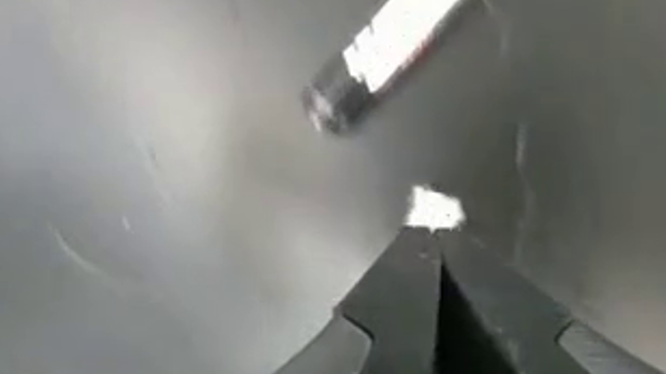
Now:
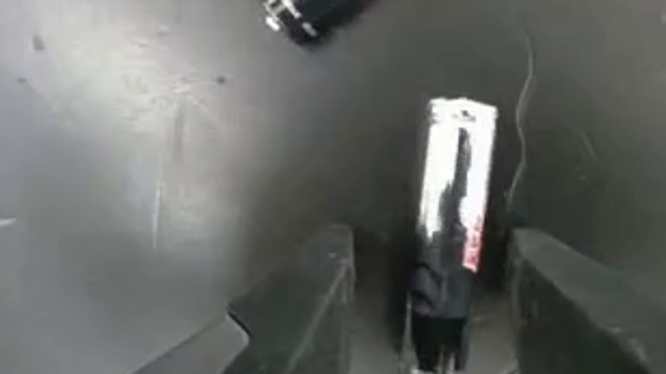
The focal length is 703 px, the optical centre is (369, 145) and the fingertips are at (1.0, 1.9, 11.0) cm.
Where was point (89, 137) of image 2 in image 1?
[191, 219]
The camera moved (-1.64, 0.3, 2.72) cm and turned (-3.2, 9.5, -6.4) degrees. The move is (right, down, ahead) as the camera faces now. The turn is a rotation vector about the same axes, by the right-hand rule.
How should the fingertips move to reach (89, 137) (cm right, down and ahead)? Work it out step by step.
In image 1: (191, 219)
Lens distortion: small
With the camera's turn undone = (191, 219) rotated by (3.2, -9.5, 6.4) degrees = (56, 155)
Disparity in x = 56 - 89 = -33 px
Pixels from centre = 56 - 369 = -313 px
Depth = (focal length * move right - pixels from centre * move ahead) / disparity = (703 * (-1.64) - (-313) * 2.72) / (-33) = (-1152.92 - (-851.36)) / (-33) = -301.56 / (-33) = 9.1 cm
Right of the camera = (x - centre x) * depth / focal length = (89 - 369) * 9.1 / 703 = -3.6 cm
Down from the camera = (y - centre y) * depth / focal length = (137 - 145) * 9.1 / 703 = -0.1 cm
Offset = (right, down, depth) - fingertips = (-3.6, -0.1, 9.1) - (1.0, 1.9, 11.0) = (-4.6, -2.0, -1.9) cm
Between the fingers? no
